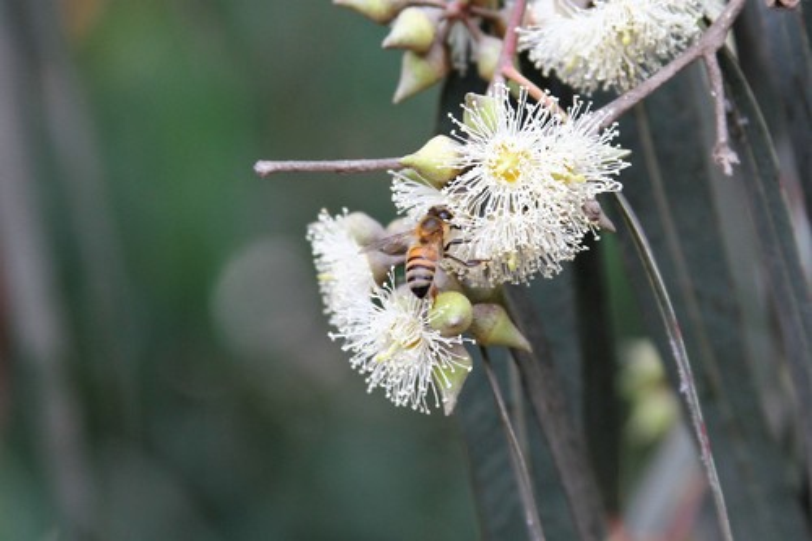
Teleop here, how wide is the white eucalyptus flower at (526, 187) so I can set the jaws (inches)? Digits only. 1.1
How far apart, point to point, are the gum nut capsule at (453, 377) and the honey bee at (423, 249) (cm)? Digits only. 1.9
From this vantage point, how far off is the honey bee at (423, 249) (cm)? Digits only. 26.7
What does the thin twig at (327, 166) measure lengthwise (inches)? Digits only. 0.8
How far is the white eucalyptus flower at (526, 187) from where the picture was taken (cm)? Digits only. 26.9
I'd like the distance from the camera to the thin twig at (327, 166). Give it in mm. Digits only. 259
